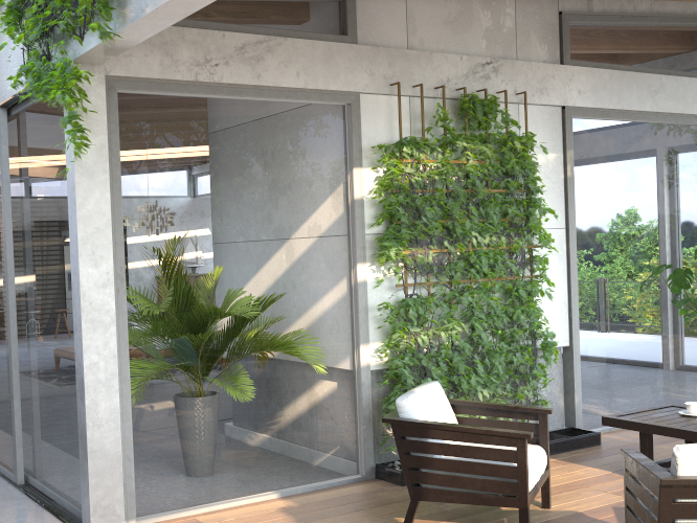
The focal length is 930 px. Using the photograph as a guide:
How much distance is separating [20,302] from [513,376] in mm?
3644

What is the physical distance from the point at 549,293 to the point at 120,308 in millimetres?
3314

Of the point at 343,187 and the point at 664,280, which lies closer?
the point at 343,187

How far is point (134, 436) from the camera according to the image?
5444 mm

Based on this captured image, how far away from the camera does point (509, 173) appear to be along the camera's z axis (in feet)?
22.8

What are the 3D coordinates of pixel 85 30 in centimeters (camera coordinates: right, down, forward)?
(-128, -112, 446)

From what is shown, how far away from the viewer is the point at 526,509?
488 cm

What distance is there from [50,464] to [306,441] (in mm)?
1741

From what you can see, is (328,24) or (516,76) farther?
(516,76)

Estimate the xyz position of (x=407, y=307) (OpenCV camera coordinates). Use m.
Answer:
(0.40, 0.31, 6.34)

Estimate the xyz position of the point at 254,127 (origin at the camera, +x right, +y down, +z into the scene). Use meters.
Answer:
(-0.60, -0.86, 5.93)

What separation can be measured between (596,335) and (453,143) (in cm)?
222

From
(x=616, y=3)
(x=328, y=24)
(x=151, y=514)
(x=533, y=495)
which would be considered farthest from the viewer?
(x=616, y=3)

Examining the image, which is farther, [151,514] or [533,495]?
[151,514]

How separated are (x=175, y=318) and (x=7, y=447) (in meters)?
2.14

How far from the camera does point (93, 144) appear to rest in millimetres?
4904

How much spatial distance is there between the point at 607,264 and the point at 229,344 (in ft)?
11.7

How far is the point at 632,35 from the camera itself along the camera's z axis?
26.4 ft

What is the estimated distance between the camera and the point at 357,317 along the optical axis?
6.35 m

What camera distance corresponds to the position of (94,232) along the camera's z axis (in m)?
5.26

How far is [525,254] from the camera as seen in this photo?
23.4ft

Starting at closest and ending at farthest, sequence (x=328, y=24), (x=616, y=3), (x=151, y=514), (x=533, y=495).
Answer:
(x=533, y=495) < (x=151, y=514) < (x=328, y=24) < (x=616, y=3)

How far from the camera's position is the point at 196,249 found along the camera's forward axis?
5.69 metres
